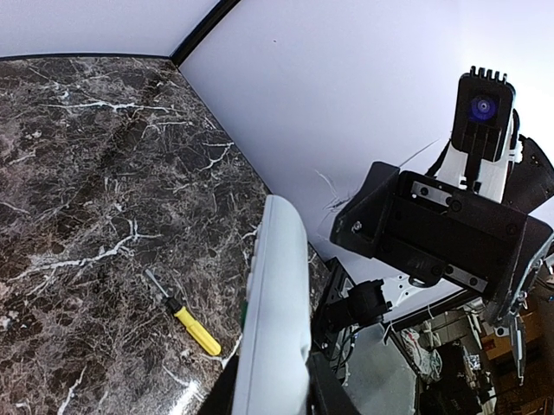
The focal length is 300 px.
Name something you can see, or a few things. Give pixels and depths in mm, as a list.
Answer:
- remote [279,295]: 91 mm

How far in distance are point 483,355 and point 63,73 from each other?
5158 mm

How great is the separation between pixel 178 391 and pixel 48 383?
15.7 cm

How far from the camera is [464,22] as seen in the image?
0.48 meters

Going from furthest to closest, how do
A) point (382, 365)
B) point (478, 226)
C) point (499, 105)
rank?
point (382, 365), point (478, 226), point (499, 105)

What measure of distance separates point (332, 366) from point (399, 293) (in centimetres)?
20.2

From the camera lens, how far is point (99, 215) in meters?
0.35

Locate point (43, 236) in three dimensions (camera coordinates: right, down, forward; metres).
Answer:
(-0.262, 0.032, 0.274)

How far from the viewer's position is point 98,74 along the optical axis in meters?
0.46

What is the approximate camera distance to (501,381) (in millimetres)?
2983

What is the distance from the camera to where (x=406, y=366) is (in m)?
0.81

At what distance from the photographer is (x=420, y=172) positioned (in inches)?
25.35

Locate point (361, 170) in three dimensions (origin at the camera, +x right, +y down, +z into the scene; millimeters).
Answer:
(223, -93, 697)

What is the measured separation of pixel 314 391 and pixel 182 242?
15.65 inches

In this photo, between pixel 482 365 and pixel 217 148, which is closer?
pixel 217 148

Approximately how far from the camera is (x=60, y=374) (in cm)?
21.4

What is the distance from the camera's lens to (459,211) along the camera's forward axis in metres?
0.16

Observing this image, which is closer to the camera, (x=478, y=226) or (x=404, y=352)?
(x=478, y=226)
